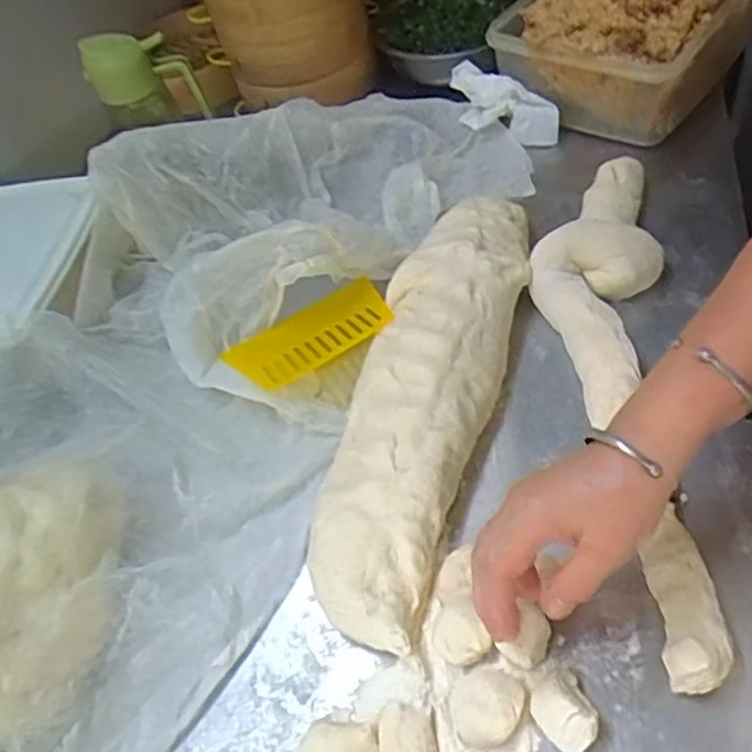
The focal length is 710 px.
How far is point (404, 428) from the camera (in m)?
0.525
